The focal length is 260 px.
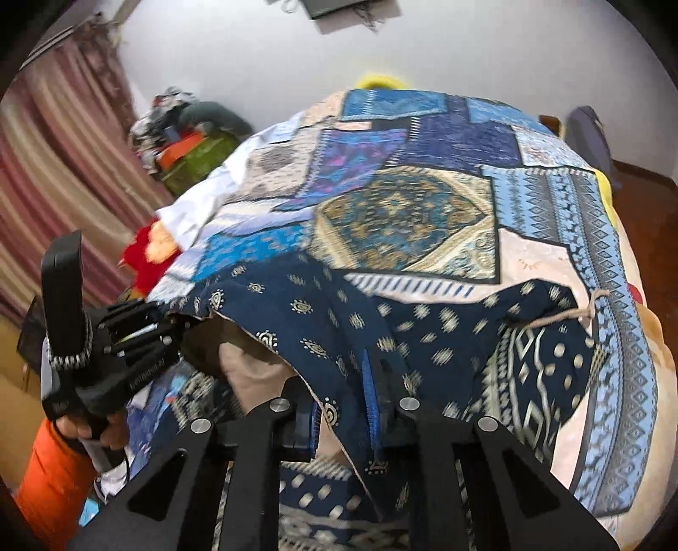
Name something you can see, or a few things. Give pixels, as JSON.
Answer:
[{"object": "drawstring cord", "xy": [563, 315]}]

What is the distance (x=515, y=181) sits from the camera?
27.5cm

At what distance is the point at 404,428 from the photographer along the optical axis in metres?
0.071

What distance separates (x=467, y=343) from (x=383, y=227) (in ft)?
0.556

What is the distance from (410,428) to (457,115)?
22.33 inches

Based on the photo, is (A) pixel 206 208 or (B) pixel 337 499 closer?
(B) pixel 337 499

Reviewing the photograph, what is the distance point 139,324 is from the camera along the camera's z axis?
18.0 cm

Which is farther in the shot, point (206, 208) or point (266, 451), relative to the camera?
point (206, 208)

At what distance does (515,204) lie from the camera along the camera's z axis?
26.0 cm

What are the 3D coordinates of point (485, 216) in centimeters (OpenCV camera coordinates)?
(16.4, -7.9, 25.5)

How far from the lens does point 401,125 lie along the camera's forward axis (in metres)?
0.483

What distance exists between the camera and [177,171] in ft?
4.217

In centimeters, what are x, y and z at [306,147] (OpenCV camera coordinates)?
(-8.2, -32.9, 54.8)

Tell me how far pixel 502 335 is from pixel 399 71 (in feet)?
4.532

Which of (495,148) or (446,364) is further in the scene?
(495,148)

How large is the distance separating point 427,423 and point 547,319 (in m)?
0.158

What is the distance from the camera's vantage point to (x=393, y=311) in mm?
227

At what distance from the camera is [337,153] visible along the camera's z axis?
1.689 feet
